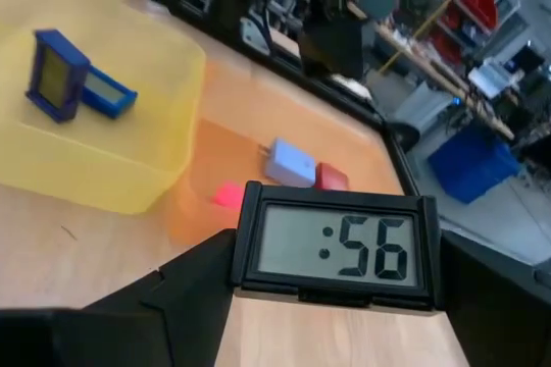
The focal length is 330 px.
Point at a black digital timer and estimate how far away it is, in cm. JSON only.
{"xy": [335, 245], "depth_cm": 9.4}
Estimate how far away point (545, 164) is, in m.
4.762
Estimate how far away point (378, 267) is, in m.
0.091
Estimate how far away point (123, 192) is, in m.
0.227
